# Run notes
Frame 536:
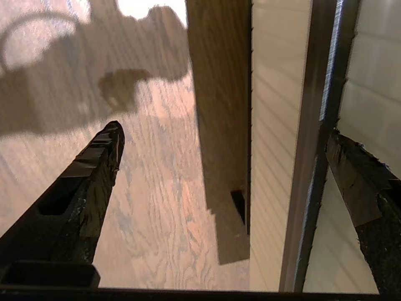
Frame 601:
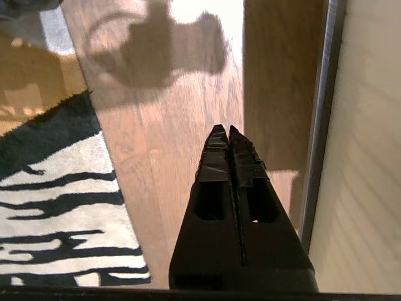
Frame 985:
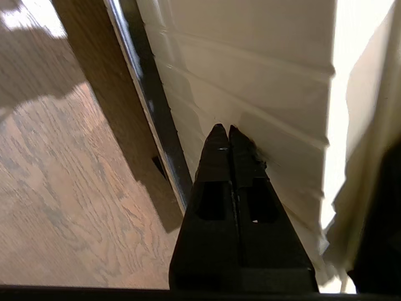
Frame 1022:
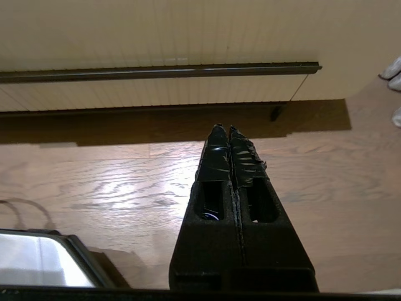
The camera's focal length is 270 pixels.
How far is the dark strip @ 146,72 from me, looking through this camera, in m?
0.462m.
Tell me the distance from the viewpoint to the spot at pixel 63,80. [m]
0.471m.
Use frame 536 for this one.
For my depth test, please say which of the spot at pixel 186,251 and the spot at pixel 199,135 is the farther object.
The spot at pixel 186,251.
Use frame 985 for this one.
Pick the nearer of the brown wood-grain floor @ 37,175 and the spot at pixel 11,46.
The spot at pixel 11,46.
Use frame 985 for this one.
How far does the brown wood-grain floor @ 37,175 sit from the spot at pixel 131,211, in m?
0.203m.
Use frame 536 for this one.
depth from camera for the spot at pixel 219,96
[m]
0.416m.
